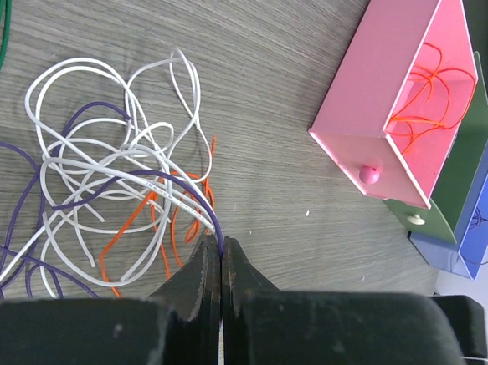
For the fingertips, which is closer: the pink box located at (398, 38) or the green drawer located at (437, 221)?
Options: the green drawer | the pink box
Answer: the pink box
